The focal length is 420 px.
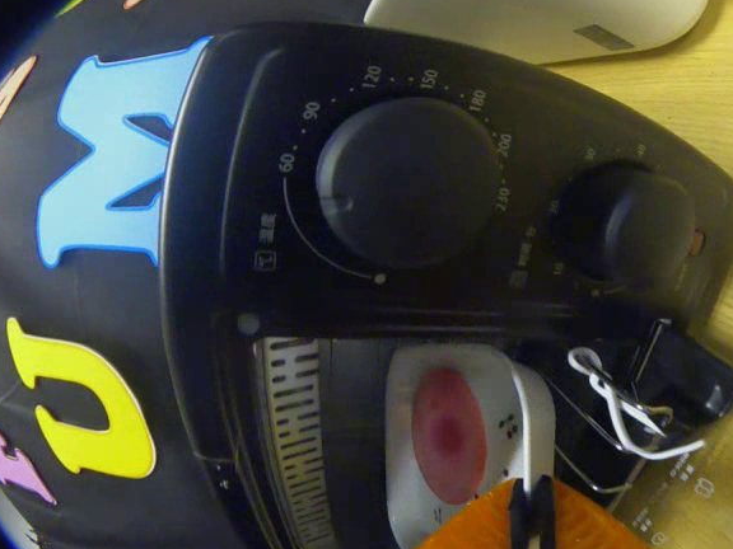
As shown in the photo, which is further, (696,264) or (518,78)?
(696,264)

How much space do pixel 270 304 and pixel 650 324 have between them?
12.5cm

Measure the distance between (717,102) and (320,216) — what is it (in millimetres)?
201

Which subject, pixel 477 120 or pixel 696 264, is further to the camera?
pixel 696 264

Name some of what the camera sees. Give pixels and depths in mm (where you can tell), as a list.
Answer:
- black toaster oven [430, 231]: 85 mm
- food tray [462, 441]

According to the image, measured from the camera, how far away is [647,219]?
0.088 m

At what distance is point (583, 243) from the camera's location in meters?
0.095

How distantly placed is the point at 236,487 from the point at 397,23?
0.294 m

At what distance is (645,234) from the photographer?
0.294ft

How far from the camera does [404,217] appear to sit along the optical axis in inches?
3.26

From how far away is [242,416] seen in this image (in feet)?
0.342

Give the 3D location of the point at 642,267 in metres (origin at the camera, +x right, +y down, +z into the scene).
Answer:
(0.072, -0.004, 0.094)

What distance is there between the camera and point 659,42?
14.9 centimetres

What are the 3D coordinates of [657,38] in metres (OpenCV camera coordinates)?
(0.127, -0.152, 0.146)

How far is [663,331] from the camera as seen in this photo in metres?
0.118

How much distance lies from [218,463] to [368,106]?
0.108 metres

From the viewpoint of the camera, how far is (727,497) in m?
0.100

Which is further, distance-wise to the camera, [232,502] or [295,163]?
[232,502]
